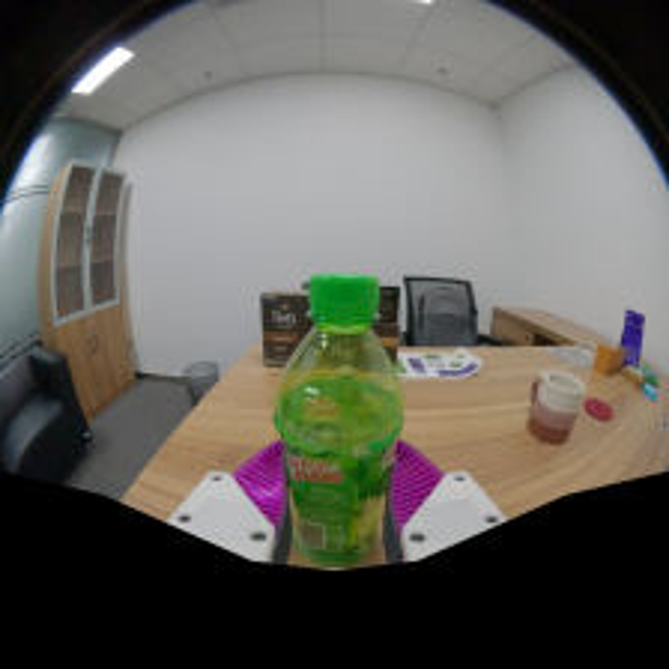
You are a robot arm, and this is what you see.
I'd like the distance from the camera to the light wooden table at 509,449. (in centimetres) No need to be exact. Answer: Around 25 centimetres.
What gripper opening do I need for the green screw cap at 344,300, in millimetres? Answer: Around 17 millimetres.
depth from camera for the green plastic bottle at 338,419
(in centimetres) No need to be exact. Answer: Around 9 centimetres.
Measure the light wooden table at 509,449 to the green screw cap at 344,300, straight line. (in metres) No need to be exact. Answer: Around 0.31 metres.
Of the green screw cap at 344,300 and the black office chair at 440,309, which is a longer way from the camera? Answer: The black office chair.
